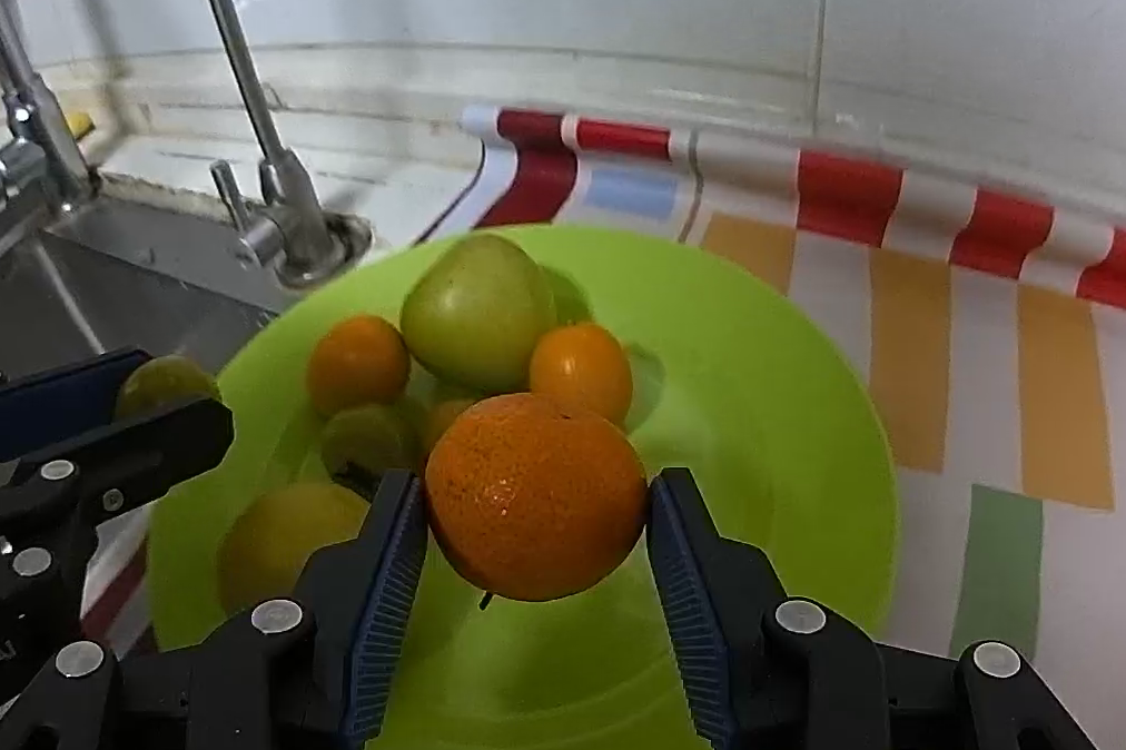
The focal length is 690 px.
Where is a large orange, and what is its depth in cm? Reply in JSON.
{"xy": [537, 511], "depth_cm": 10.8}
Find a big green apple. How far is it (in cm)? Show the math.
Location: (481, 303)
Edge pixels: (444, 382), (516, 245)
Size in pixels = √((516 - 444)² + (382 - 245)²) = 155 px
Real size ≈ 4.8 cm
Distance from the camera = focal length × real size / size in pixels = 690 × 4.8 / 155 = 21.4 cm
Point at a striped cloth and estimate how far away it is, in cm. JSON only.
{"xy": [1083, 381], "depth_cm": 19.7}
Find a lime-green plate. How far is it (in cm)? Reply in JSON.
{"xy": [749, 338], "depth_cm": 21.7}
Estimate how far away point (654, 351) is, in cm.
22.9
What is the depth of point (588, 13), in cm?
28.3
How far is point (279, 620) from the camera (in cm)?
7.5
